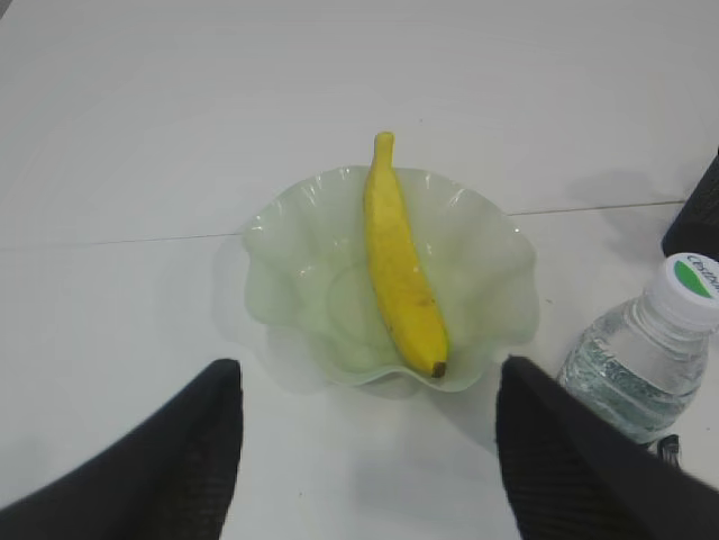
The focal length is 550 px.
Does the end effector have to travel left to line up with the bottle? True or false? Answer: false
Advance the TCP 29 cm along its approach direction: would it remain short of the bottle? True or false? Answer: false
